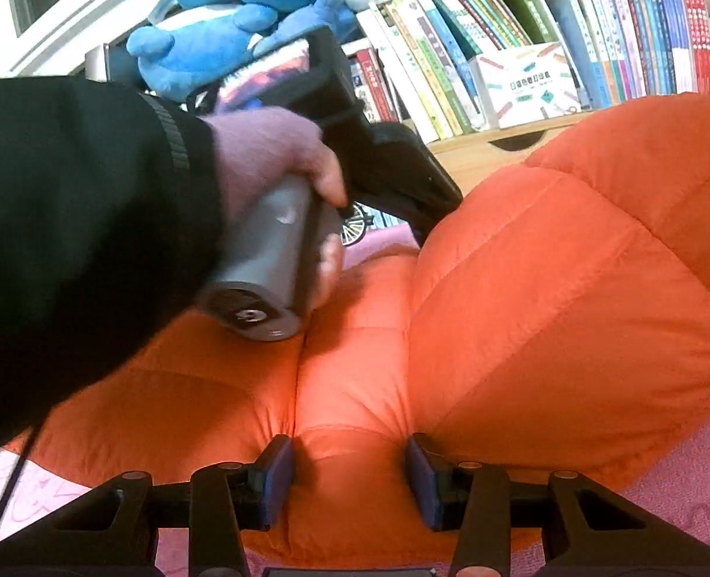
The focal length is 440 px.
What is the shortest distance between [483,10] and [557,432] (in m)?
0.570

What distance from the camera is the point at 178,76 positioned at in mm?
492

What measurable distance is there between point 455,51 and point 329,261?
18.04 inches

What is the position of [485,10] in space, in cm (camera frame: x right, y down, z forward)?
(17.1, -37.8, 48.5)

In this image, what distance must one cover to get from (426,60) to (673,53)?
364 mm

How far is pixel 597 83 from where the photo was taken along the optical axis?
45.9 cm

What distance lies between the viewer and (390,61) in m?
0.523

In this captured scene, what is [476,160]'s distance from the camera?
1.605ft

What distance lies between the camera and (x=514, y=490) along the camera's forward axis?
0.271ft

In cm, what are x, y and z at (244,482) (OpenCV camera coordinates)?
(-2.6, 4.4, 9.2)

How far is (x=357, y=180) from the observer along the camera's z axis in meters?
0.259

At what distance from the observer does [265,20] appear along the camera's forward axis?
19.18 inches

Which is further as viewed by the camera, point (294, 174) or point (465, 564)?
point (294, 174)

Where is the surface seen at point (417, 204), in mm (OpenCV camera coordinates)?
(40, -55, 277)

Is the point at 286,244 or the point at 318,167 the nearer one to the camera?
the point at 286,244

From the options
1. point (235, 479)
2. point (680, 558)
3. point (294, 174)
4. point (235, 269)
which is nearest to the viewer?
point (680, 558)

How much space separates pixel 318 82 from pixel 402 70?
0.381 m

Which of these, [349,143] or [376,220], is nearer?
[349,143]

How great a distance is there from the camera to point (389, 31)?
1.663ft

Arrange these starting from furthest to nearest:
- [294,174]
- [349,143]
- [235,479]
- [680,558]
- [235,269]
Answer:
[349,143] > [294,174] > [235,269] > [235,479] > [680,558]

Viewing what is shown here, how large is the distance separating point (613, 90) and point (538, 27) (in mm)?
128

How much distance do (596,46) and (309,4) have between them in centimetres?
36.9

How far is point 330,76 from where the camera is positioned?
0.202m
